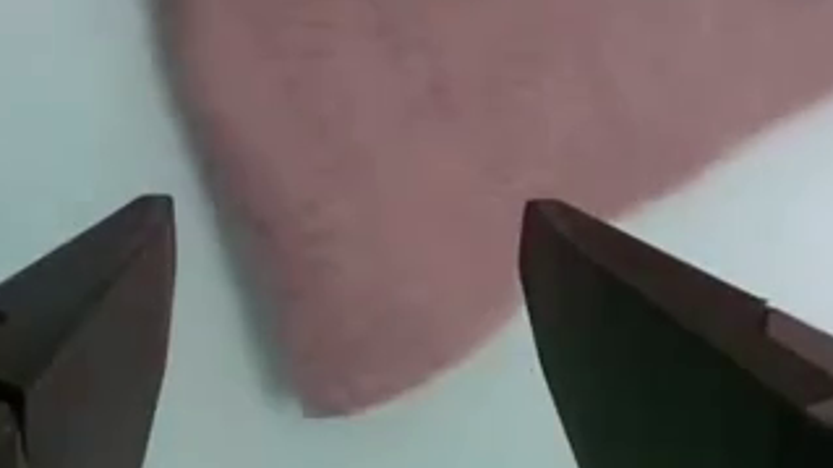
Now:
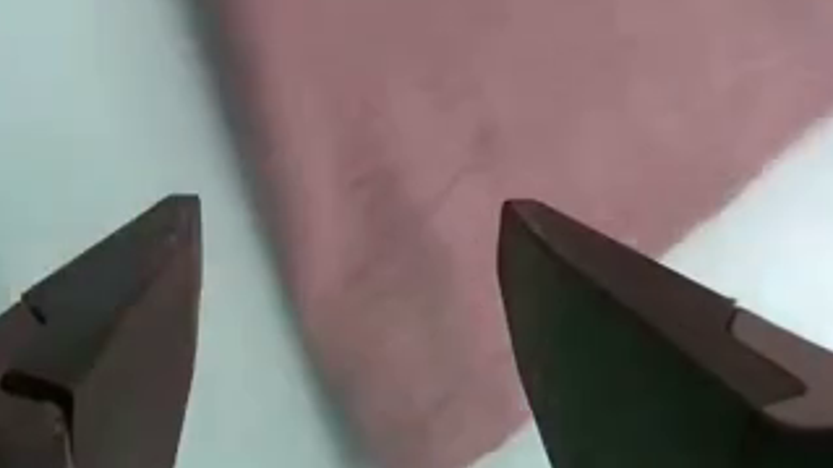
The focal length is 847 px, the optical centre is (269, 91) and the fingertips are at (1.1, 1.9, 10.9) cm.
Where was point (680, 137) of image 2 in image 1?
[657, 111]
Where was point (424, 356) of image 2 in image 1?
[360, 293]
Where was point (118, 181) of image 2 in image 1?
[69, 167]
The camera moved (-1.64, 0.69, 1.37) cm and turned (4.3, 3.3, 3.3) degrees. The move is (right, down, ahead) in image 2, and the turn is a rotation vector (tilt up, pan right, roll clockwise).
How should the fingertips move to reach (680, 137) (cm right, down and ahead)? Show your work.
Match in image 1: (657, 111)
Lens distortion: small
Corrected for the turn = (657, 111) rotated by (-4.3, -3.3, -3.3) degrees = (603, 153)
Shift in x = 603 - 680 = -77 px
Pixels from centre = 603 - 269 = 334 px
Depth = (focal length * move right - pixels from centre * move ahead) / shift = (847 * (-1.64) - 334 * 1.37) / (-77) = (-1389.08 - 457.58) / (-77) = -1846.66 / (-77) = 24.0 cm
Right of the camera = (x - centre x) * depth / focal length = (680 - 269) * 24.0 / 847 = 11.6 cm
Down from the camera = (y - centre y) * depth / focal length = (137 - 91) * 24.0 / 847 = 1.3 cm
From the fingertips = (right, down, depth) - fingertips = (11.6, 1.3, 24.0) - (1.1, 1.9, 10.9) = (10.5, -0.6, 13.1) cm
Is that point where the fingertips would close? no
